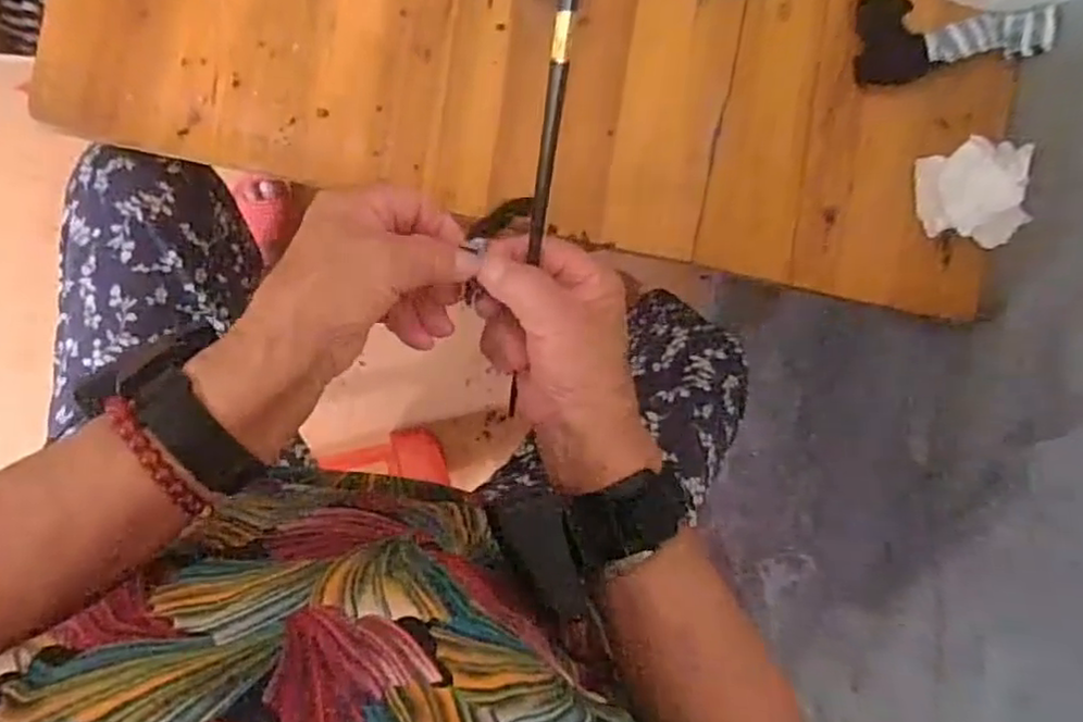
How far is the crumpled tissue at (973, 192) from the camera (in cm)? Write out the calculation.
Edge pixels: (913, 183), (1029, 183)
True span ≈ 9.6 cm
Span in pixels = 1029 - 913 = 116 px
Focal length ≈ 730 px
Depth = focal length × true span / span in pixels = 730 × 9.6 / 116 = 60.4 cm
